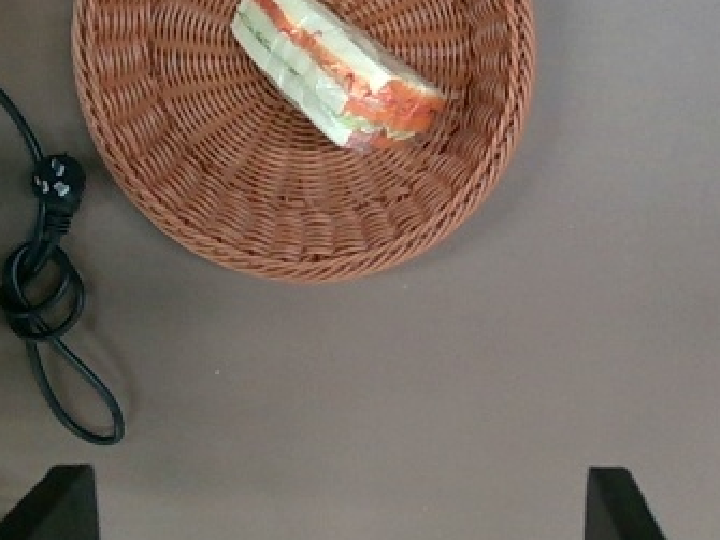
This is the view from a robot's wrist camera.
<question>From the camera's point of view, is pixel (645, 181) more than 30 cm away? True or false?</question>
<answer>true</answer>
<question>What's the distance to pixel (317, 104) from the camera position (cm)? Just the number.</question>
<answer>46.6</answer>
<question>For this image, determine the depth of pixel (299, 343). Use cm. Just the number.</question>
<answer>63.7</answer>
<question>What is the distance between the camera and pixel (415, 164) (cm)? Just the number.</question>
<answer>57.2</answer>
